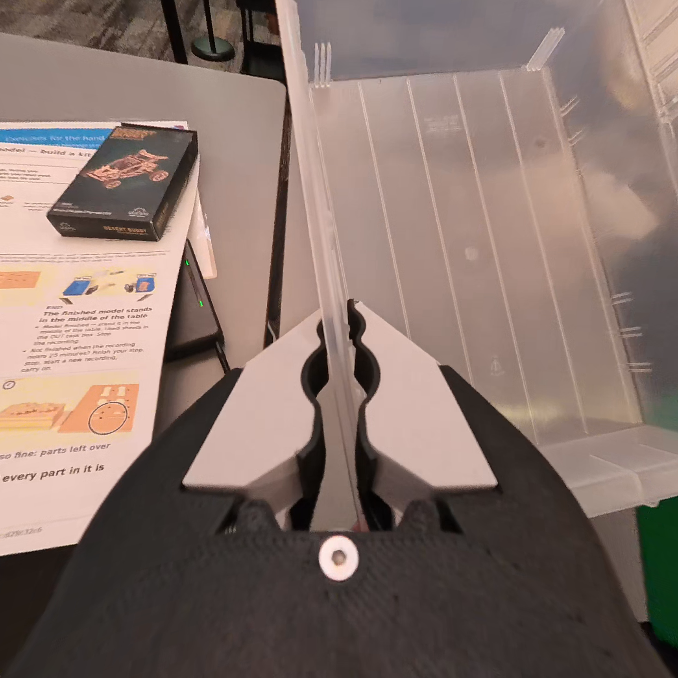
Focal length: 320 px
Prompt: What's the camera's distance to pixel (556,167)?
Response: Somewhere near 0.214 meters.

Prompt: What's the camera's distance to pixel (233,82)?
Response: Somewhere near 0.525 meters.

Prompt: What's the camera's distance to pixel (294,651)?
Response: Somewhere near 0.041 meters.

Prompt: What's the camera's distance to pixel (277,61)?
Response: Somewhere near 1.788 meters.

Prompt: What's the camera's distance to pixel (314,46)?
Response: Somewhere near 0.194 meters.

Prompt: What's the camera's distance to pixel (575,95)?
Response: Somewhere near 0.210 meters.

